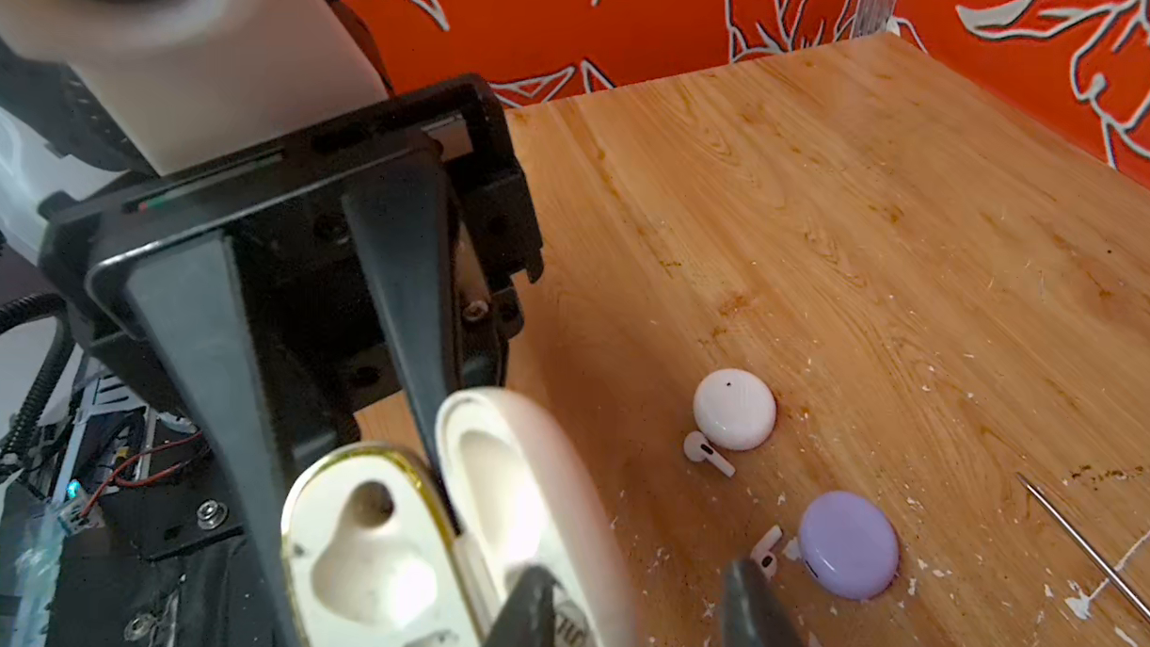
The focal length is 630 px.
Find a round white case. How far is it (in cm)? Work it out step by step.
Pixel: (733, 407)
Opposite edges: (734, 368), (734, 451)
Apparent span = 451 − 368 = 83 px
True span ≈ 4.7 cm
Depth = focal length × true span ÷ apparent span = 630 × 4.7 ÷ 83 = 35.7 cm
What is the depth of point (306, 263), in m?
0.14
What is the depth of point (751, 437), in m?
0.37
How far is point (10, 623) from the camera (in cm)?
29.9
